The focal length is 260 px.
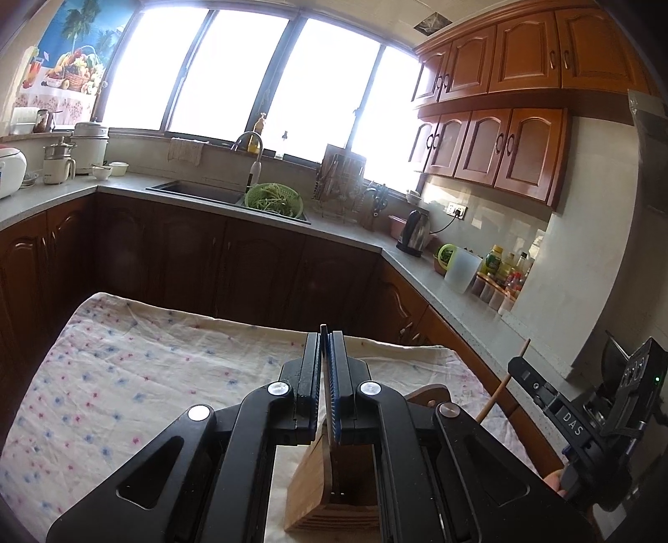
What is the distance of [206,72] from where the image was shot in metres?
1.266

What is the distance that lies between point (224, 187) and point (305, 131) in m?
0.671

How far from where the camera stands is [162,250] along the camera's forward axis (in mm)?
1013

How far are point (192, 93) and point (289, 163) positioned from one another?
93.8cm

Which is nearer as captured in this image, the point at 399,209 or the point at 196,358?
the point at 196,358

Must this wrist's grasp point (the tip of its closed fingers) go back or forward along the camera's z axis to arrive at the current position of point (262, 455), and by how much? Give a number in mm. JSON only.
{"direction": "back", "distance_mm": 79}

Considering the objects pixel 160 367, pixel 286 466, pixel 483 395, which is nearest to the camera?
pixel 286 466

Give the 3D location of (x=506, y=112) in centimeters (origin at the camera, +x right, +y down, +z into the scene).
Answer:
(84.3, -73.4, 76.5)

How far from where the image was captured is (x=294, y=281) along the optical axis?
47.03 inches

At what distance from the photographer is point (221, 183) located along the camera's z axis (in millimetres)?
1425

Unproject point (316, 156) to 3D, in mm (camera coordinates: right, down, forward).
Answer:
(-31, -812, 1647)

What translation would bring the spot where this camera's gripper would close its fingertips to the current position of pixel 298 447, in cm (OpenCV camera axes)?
(-2.8, 17.6, 13.0)

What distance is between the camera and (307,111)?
152.0 centimetres

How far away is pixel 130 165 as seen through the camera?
1245 millimetres

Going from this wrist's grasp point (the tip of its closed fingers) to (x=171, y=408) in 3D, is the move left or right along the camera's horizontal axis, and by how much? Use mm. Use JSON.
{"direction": "left", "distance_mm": 182}

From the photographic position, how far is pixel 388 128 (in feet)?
5.449

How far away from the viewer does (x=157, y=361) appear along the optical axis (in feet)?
0.974

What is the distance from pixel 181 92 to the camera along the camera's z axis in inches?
50.82

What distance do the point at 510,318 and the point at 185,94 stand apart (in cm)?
226.5

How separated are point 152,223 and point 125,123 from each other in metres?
1.178

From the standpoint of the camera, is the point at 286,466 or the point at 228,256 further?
the point at 228,256

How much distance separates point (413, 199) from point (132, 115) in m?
2.232

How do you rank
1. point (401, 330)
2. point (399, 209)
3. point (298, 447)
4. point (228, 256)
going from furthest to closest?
1. point (399, 209)
2. point (228, 256)
3. point (401, 330)
4. point (298, 447)

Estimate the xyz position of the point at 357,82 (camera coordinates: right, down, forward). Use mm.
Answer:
(261, -1388, 1484)

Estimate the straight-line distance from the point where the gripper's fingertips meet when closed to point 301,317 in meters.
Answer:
1.170

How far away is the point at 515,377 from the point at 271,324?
1.193 metres

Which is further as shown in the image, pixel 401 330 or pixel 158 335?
pixel 401 330
